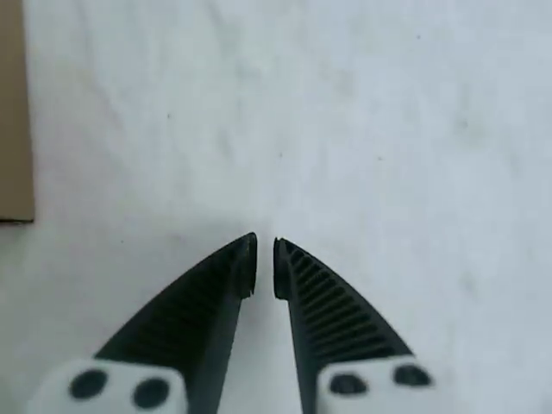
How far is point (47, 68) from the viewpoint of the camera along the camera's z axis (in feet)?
0.558

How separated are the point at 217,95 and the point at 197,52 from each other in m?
0.022

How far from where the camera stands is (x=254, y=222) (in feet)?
0.552

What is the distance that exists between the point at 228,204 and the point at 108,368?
97 millimetres

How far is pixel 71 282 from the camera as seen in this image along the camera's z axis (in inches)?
6.36

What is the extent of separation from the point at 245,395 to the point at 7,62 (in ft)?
0.542

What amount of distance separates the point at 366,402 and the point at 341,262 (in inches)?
3.76

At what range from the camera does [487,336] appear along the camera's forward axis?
0.555 ft

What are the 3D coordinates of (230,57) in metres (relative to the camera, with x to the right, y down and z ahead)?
(-0.024, -0.067, 0.175)

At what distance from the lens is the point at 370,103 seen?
176 mm

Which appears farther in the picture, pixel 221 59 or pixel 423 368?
pixel 221 59

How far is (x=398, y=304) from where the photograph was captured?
16.8cm

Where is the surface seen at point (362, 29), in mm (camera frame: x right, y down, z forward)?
(36, -80, 175)

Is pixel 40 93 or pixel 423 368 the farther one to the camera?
pixel 40 93

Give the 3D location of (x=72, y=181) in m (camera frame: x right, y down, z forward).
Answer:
(-0.090, -0.011, 0.166)

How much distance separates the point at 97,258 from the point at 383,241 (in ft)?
0.399

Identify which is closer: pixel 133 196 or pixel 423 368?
pixel 423 368

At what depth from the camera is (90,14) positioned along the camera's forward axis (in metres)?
0.173

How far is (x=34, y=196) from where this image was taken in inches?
6.43

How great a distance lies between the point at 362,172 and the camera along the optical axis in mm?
170

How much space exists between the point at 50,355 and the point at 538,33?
0.259 m
